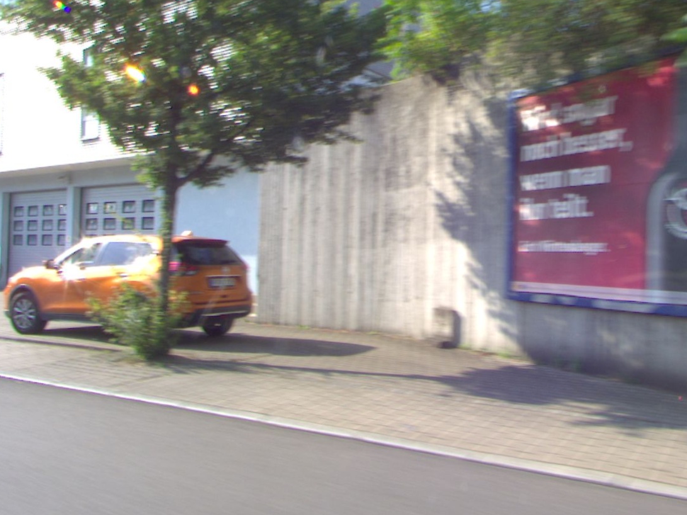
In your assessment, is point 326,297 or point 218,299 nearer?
point 218,299

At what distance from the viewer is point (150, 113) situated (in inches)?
325

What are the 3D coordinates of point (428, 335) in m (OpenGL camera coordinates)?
(1.41, -1.24, -10.07)

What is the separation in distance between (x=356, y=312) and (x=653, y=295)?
618 cm

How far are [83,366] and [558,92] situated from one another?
648cm

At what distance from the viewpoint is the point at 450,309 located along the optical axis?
951 centimetres

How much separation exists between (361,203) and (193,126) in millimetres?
4682

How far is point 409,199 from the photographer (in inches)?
421

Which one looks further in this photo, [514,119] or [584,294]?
[514,119]

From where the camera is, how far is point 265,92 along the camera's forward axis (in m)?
7.85

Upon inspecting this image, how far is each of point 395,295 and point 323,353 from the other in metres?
2.31

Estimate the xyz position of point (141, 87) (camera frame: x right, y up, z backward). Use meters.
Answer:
(-2.82, 2.34, -9.28)

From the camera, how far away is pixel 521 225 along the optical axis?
808 centimetres

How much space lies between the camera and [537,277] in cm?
777

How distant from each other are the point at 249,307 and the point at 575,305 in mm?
5471

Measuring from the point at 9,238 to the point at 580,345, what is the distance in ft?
78.0

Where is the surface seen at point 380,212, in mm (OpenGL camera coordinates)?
(688, 788, -11278)

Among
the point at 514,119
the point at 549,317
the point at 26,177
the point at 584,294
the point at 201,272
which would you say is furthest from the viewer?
the point at 26,177

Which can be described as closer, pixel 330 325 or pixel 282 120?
pixel 282 120

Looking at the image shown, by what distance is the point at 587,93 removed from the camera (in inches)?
268

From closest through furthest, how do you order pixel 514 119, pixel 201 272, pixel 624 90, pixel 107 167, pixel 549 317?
pixel 624 90 < pixel 549 317 < pixel 514 119 < pixel 201 272 < pixel 107 167

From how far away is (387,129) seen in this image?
11.2 m

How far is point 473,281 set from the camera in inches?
357
